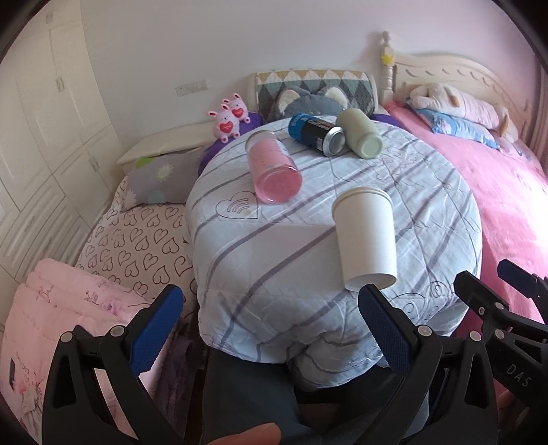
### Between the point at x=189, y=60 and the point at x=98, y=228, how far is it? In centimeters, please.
Best guess: 126.4 centimeters.

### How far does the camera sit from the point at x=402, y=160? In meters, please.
It's about 0.352 meters away.

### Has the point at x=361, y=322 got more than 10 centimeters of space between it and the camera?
Yes

